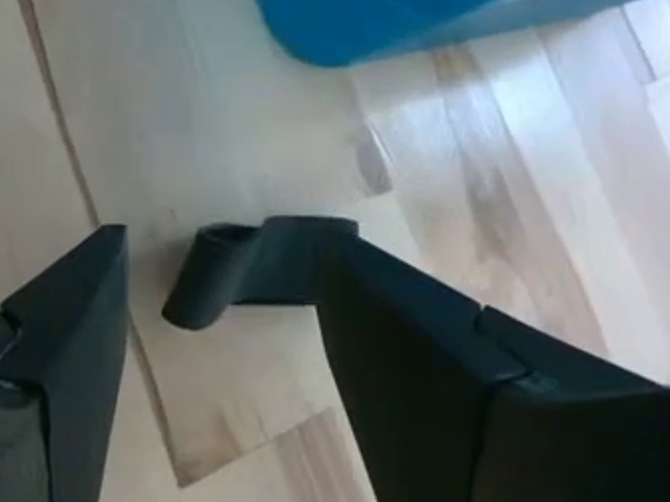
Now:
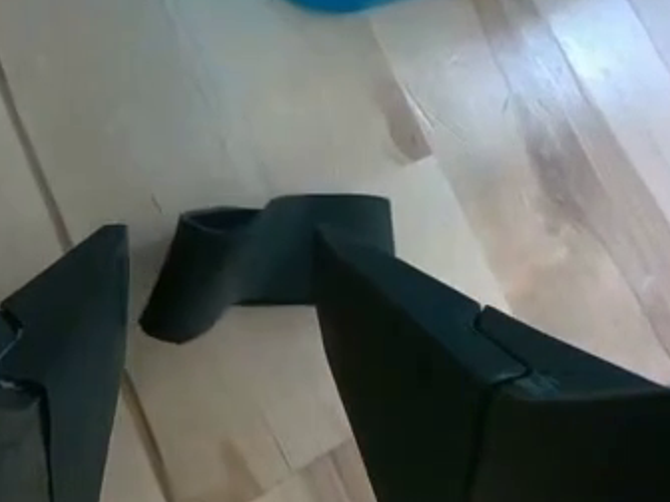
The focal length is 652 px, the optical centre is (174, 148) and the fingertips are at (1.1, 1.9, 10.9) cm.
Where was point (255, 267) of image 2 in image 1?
[252, 273]
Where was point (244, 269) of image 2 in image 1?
[243, 275]
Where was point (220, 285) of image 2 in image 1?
[225, 287]
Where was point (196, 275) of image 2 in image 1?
[208, 278]
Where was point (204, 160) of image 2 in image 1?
[214, 182]
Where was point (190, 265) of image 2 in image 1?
[204, 270]
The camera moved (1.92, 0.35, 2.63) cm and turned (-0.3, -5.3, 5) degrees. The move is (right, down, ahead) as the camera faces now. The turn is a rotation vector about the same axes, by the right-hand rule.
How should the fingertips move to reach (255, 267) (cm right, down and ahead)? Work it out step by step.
In image 1: (252, 273)
Lens distortion: small
Corrected for the turn = (252, 273) rotated by (0.3, 5.3, -5) degrees = (325, 261)
Disparity in x = 325 − 255 = 70 px
Pixels from centre = 325 − 174 = 151 px
Depth = (focal length × move right − pixels from centre × move ahead) ÷ disparity = (652 × 1.92 − 151 × 2.63) ÷ 70 = (1251.84 − 397.13) ÷ 70 = 854.71 ÷ 70 = 12.2 cm
Right of the camera = (x − centre x) × depth ÷ focal length = (255 − 174) × 12.2 ÷ 652 = 1.5 cm
Down from the camera = (y − centre y) × depth ÷ focal length = (267 − 148) × 12.2 ÷ 652 = 2.2 cm
From the fingertips = (right, down, depth) − fingertips = (1.5, 2.2, 12.2) − (1.1, 1.9, 10.9) = (0.4, 0.3, 1.3) cm
If I closed now, would that point be between the fingertips? maybe
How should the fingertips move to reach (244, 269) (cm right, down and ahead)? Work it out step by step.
In image 1: (243, 275)
Lens distortion: small
Corrected for the turn = (243, 275) rotated by (0.3, 5.3, -5) degrees = (315, 264)
Disparity in x = 315 − 244 = 71 px
Pixels from centre = 315 − 174 = 141 px
Depth = (focal length × move right − pixels from centre × move ahead) ÷ disparity = (652 × 1.92 − 141 × 2.63) ÷ 71 = (1251.84 − 370.83) ÷ 71 = 881.01 ÷ 71 = 12.4 cm
Right of the camera = (x − centre x) × depth ÷ focal length = (244 − 174) × 12.4 ÷ 652 = 1.3 cm
Down from the camera = (y − centre y) × depth ÷ focal length = (269 − 148) × 12.4 ÷ 652 = 2.3 cm
From the fingertips = (right, down, depth) − fingertips = (1.3, 2.3, 12.4) − (1.1, 1.9, 10.9) = (0.2, 0.4, 1.5) cm
If I closed now, would that point be between the fingertips? maybe
